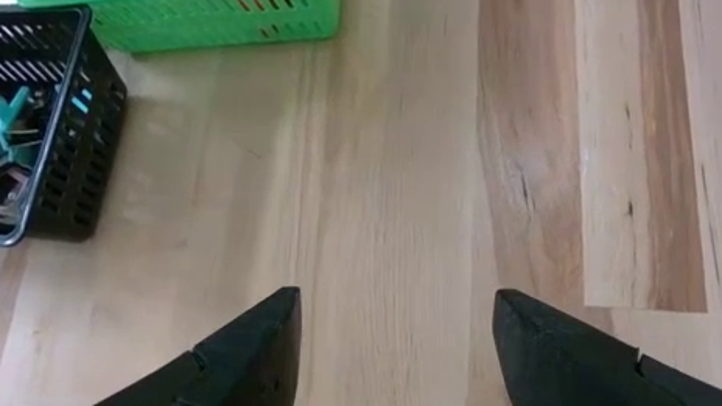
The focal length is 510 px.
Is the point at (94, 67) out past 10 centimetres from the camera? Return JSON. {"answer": true}
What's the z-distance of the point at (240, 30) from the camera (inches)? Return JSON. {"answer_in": 10}
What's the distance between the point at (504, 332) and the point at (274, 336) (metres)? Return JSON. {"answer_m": 0.05}
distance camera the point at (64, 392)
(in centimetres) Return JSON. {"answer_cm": 24}
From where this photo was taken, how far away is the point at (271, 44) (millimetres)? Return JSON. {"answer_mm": 278}
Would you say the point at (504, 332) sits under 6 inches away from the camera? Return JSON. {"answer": true}
